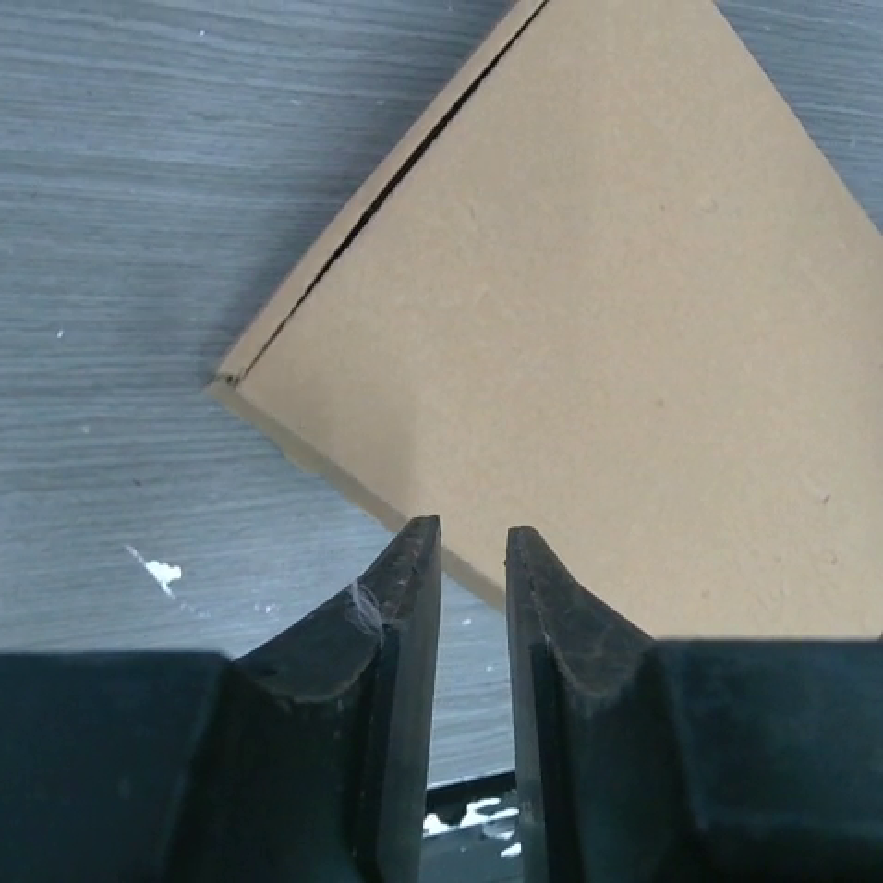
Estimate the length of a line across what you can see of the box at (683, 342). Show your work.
Actual size ≈ 18.5 cm
Endpoints: (475, 591), (830, 168)
Size in pixels = √((830 - 475)² + (591 - 168)²) = 552 px
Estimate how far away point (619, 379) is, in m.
0.225
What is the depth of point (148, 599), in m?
0.240
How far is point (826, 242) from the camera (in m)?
0.248
